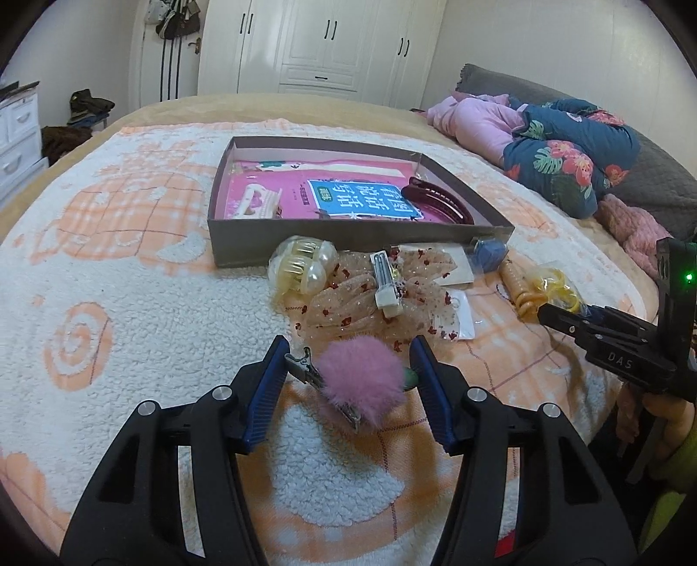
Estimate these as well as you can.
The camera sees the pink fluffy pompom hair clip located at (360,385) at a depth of 0.091 m.
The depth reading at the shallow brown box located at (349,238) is 0.196 m.
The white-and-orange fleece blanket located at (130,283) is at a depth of 0.142 m.
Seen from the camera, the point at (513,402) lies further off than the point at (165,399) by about 0.032 m.
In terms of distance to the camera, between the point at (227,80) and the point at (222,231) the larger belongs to the point at (227,80).
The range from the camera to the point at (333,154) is 0.368 m.
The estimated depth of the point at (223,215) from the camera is 0.220 m.
